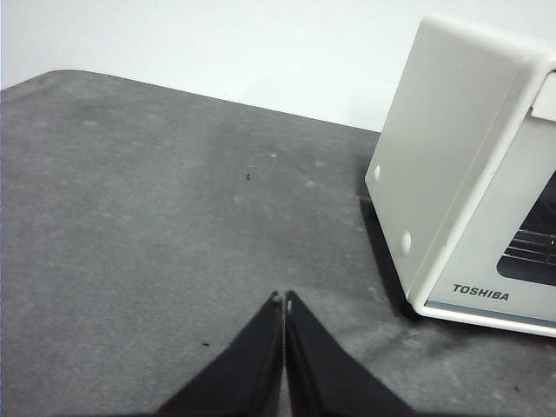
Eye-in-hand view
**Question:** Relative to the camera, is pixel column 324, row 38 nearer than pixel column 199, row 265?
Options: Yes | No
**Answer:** No

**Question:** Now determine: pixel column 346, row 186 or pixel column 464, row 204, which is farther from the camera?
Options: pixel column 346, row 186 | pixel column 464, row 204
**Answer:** pixel column 346, row 186

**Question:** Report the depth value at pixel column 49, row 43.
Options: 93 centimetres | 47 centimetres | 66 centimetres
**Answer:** 66 centimetres

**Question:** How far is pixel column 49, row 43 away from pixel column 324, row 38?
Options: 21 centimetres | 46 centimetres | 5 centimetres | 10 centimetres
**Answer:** 46 centimetres

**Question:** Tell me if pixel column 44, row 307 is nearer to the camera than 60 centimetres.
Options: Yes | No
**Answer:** Yes

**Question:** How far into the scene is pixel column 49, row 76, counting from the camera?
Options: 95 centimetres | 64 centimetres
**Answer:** 64 centimetres

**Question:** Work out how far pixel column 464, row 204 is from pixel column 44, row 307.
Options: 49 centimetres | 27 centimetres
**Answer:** 27 centimetres

